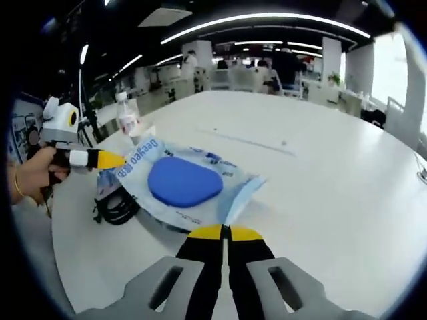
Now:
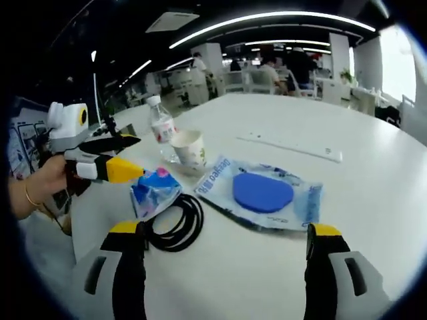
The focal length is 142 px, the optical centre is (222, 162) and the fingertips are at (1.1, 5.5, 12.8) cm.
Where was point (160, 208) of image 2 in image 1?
[112, 188]
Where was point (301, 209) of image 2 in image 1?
[226, 206]
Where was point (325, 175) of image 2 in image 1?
[272, 167]
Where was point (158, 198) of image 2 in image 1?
[112, 180]
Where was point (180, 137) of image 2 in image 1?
[138, 128]
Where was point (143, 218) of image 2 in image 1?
[100, 196]
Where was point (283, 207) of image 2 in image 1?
[202, 201]
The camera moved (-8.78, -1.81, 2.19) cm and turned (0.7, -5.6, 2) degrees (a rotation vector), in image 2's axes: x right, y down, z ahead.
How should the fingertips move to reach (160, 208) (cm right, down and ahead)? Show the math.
Match in image 1: (112, 188)
Lens distortion: too large to triangulate
Estimated depth ≈ 21.1 cm
Right of the camera ≈ -10.4 cm
Down from the camera ≈ 7.7 cm
From the fingertips = (right, down, depth) - fingertips = (-10.4, 7.7, 21.1) - (1.1, 5.5, 12.8) = (-11.5, 2.2, 8.3) cm
If I closed now, would that point be between the fingertips? no
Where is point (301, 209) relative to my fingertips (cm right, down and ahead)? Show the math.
Match in image 1: (226, 206)
Lens distortion: too large to triangulate
Estimated depth ≈ 17.9 cm
Right of the camera ≈ 11.8 cm
Down from the camera ≈ 7.1 cm
From the fingertips = (right, down, depth) - fingertips = (11.8, 7.1, 17.9) - (1.1, 5.5, 12.8) = (10.7, 1.6, 5.1) cm
If I closed now, would that point be between the fingertips? no
